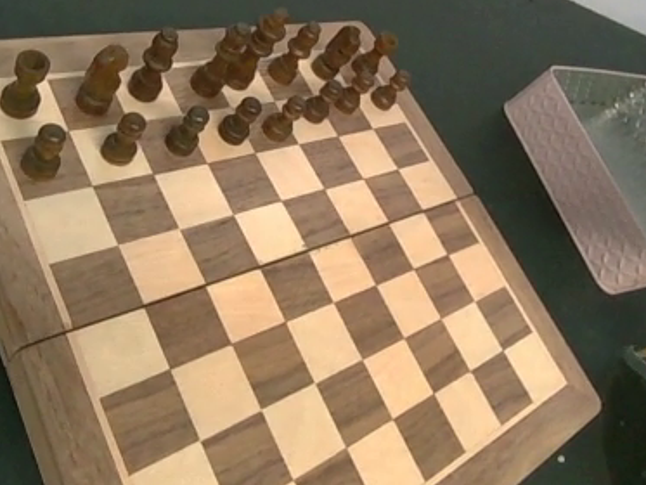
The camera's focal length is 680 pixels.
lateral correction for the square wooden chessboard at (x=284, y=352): Left: 5 millimeters.
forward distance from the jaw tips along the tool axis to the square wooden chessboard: 163 millimeters.
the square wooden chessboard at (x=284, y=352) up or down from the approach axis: Down.
